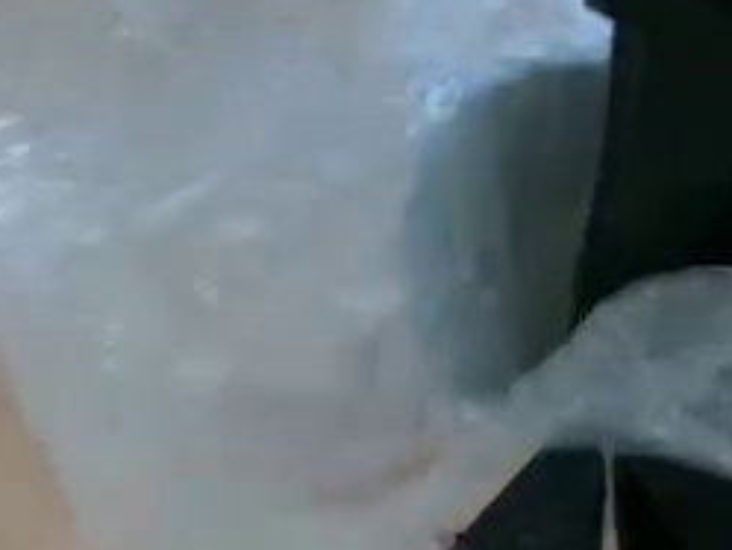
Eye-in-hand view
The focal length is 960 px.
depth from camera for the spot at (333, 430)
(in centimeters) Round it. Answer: The spot at (333, 430) sits about 21 cm away.
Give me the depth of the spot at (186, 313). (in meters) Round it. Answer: Close to 0.22 m.
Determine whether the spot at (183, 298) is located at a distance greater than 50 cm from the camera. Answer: Nope.
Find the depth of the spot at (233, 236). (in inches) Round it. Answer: Estimated at 9 in.
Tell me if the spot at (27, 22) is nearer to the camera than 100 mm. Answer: Nope.
